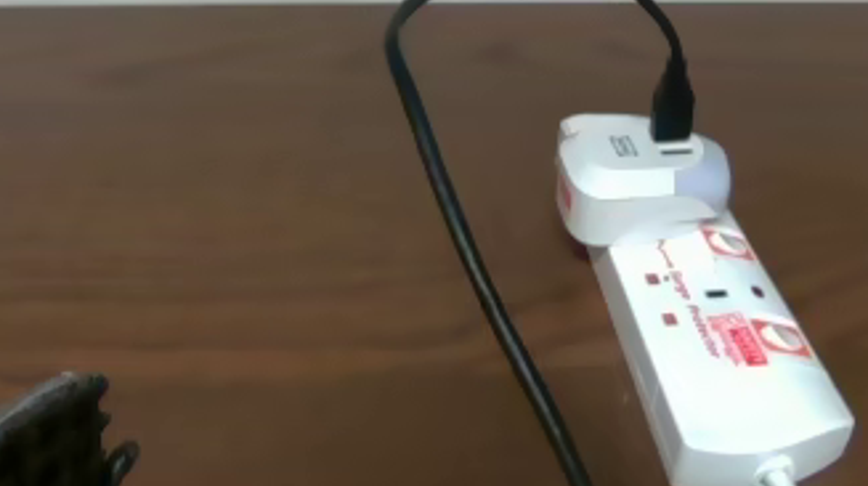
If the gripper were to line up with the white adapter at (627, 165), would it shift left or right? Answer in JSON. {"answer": "right"}
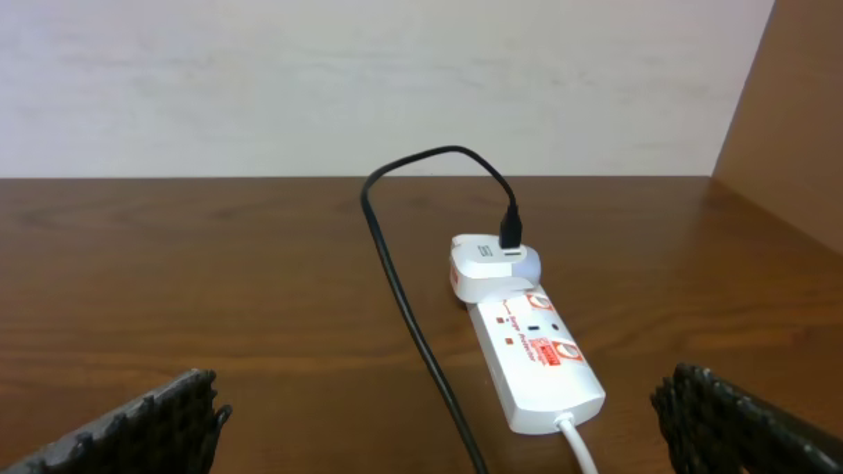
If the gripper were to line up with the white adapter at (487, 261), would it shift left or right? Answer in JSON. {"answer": "right"}
